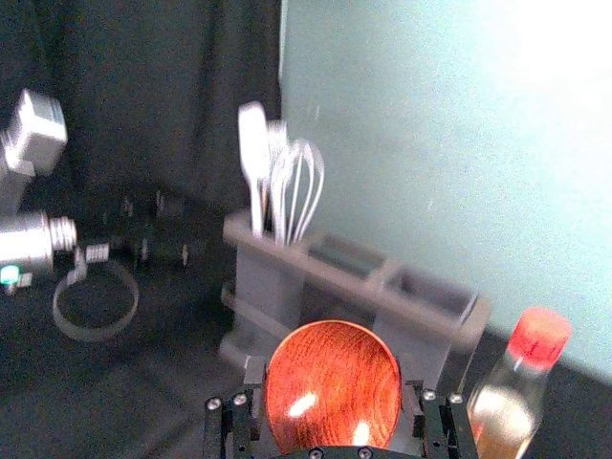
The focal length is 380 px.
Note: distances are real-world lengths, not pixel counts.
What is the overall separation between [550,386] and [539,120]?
0.456 meters

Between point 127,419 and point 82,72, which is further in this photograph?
point 82,72

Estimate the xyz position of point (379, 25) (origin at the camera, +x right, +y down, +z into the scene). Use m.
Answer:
(0.151, -0.419, 0.764)

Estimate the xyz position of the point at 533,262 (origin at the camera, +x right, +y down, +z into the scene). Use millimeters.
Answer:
(447, 63, 734)

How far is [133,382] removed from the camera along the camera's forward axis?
37.5 centimetres

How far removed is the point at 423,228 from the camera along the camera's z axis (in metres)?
0.846

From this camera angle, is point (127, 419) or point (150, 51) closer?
point (127, 419)

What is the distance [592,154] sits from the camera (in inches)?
24.75

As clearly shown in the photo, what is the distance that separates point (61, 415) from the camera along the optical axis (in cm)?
33.8

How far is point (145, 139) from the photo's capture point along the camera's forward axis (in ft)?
2.752

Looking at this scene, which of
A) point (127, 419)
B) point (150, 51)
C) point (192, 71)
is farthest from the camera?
point (192, 71)

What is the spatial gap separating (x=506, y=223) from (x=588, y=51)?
313mm

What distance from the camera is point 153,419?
0.343 metres

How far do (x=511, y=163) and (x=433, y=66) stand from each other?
0.240 meters

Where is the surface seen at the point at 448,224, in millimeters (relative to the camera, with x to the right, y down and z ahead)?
(308, -13, 811)

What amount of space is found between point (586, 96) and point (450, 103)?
21.6 centimetres

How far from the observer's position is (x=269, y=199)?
36.0cm

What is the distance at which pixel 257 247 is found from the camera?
332mm

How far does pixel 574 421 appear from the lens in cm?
39.1

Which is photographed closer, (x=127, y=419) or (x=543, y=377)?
(x=543, y=377)

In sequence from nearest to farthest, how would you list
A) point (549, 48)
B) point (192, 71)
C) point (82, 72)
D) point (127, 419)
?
point (127, 419)
point (549, 48)
point (82, 72)
point (192, 71)

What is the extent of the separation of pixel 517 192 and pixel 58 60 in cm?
88.2

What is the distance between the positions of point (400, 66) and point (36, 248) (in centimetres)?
70.4
